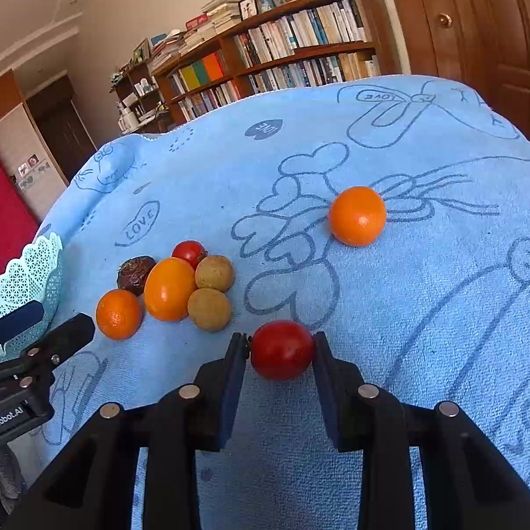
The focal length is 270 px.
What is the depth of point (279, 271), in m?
0.178
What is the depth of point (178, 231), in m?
0.256
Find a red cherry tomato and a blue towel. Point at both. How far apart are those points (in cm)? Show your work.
Red cherry tomato: at (282, 349), depth: about 10.6 cm
Blue towel: at (435, 311), depth: about 12.5 cm
Gap in the image plane: about 8.2 cm
Depth gap = 12.5 - 10.6 = 1.9 cm
Total distance = sqrt(gap in the image plane^2 + depth gap^2) = sqrt(8.2^2 + 1.9^2) = 8.4 cm
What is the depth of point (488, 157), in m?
0.188
